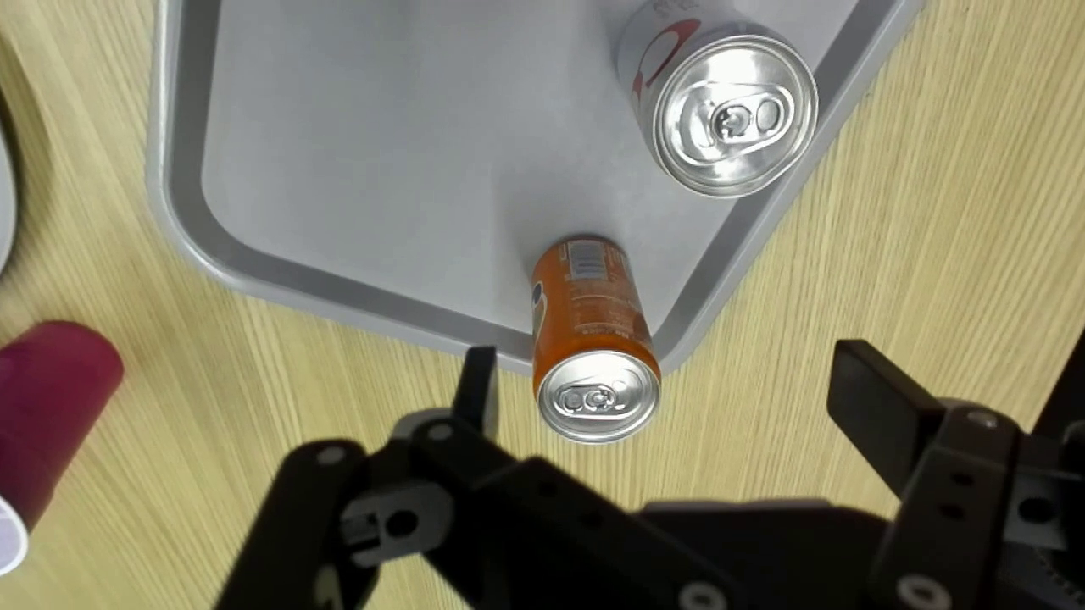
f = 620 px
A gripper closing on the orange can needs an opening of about 53 mm.
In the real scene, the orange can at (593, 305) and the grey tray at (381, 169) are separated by 132 mm, point to point.
